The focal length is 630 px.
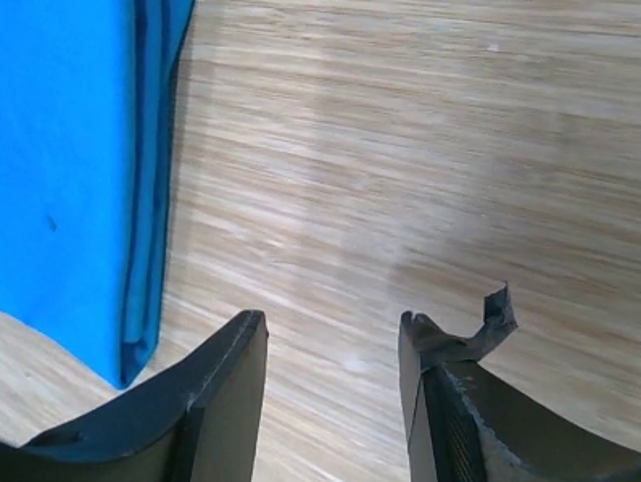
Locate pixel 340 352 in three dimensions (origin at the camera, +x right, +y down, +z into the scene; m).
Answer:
(0.006, 0.032, 0.182)

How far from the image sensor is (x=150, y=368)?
0.775 feet

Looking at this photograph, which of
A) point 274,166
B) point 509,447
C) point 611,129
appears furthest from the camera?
point 274,166

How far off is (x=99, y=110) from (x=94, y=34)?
0.022m

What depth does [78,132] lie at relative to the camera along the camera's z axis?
8.01 inches

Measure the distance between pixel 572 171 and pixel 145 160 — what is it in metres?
0.125

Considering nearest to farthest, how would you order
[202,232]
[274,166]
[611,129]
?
[611,129] < [274,166] < [202,232]

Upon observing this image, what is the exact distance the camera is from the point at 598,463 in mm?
67

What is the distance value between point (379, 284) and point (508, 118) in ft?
0.182

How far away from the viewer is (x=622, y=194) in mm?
131

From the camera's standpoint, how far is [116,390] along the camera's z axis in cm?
25.2

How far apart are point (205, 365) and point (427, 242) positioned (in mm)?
74

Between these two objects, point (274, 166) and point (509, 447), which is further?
point (274, 166)

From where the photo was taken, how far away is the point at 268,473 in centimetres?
20.7

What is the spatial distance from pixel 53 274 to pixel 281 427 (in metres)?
0.098

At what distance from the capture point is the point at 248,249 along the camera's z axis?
197 millimetres

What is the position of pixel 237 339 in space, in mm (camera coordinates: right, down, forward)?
(-16, 19, 122)

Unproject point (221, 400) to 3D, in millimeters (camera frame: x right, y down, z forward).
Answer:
(-15, 24, 96)

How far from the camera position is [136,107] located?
193 mm

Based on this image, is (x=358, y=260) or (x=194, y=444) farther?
(x=358, y=260)

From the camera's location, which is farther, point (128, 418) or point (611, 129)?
point (611, 129)

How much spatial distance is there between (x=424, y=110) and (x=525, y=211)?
0.035 m

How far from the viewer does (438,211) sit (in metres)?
0.157
